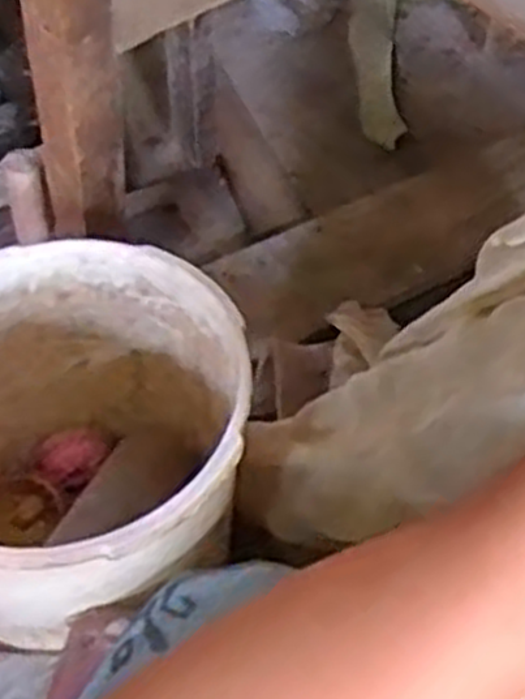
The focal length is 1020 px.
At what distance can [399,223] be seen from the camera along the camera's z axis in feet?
3.398

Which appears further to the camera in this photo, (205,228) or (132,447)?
(205,228)

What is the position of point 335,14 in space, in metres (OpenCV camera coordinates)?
(0.100, -0.461, 1.366)

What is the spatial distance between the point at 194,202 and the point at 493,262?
1.484ft

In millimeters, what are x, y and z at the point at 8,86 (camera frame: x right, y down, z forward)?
(-247, -257, 991)

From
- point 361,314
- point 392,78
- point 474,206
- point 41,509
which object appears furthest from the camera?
point 392,78

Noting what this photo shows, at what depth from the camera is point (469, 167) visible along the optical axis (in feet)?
3.615

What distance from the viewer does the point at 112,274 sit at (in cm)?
72.0

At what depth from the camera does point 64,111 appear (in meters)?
0.751

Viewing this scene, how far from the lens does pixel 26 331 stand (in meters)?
0.745

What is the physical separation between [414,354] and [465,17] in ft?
2.457

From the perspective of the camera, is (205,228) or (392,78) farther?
(392,78)

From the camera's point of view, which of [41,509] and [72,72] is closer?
[72,72]

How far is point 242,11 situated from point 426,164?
16.11 inches

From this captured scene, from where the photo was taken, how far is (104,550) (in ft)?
1.859

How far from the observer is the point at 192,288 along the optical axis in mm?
709

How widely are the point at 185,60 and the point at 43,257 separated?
395mm

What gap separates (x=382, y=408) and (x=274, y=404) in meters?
0.193

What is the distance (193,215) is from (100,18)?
0.373m

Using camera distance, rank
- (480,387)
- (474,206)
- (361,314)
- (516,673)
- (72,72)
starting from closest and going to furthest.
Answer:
(516,673)
(480,387)
(72,72)
(361,314)
(474,206)

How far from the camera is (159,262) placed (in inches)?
28.15

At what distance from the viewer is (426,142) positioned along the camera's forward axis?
1.161 m

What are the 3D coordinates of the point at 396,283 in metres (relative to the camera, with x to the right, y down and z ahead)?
(0.132, -0.065, 0.992)
